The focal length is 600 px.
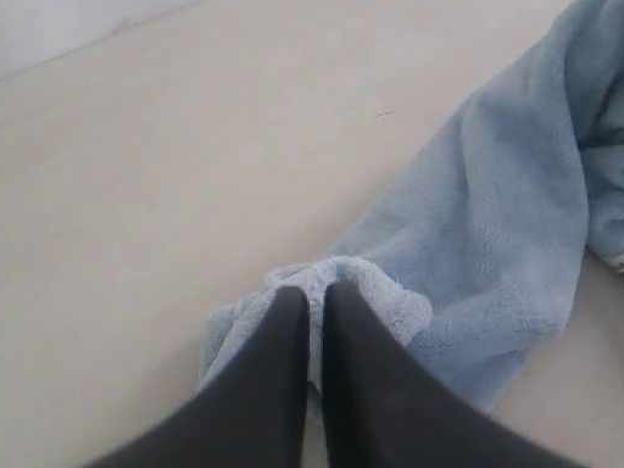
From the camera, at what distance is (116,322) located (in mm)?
372

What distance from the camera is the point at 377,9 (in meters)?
0.59

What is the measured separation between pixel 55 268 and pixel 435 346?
0.25 m

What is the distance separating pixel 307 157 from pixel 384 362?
0.38m

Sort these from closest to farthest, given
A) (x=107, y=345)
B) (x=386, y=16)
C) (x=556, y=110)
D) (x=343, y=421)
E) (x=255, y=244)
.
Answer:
(x=343, y=421)
(x=556, y=110)
(x=107, y=345)
(x=255, y=244)
(x=386, y=16)

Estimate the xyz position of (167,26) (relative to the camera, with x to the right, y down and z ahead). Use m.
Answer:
(-0.139, -0.200, 0.568)

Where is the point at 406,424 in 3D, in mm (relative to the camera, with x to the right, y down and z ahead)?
(11, 21, 69)

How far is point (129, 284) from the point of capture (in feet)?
1.27

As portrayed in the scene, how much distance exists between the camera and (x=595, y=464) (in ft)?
1.06

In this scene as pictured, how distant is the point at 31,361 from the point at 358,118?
0.29m

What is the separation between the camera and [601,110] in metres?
0.34

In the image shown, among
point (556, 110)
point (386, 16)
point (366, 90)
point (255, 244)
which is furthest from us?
point (386, 16)

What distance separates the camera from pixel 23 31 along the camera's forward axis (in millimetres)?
502

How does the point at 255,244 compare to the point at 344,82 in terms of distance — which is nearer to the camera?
the point at 255,244

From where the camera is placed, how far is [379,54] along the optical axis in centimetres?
54.0

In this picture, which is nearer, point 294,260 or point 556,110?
point 556,110

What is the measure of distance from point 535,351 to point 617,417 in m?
0.05

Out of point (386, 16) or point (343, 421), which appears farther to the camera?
point (386, 16)

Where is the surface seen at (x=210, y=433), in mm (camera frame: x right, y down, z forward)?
(-11, 21, 67)

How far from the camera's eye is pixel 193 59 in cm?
53.5

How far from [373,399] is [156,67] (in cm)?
50.4

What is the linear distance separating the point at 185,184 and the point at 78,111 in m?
0.13

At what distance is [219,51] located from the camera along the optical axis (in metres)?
0.54
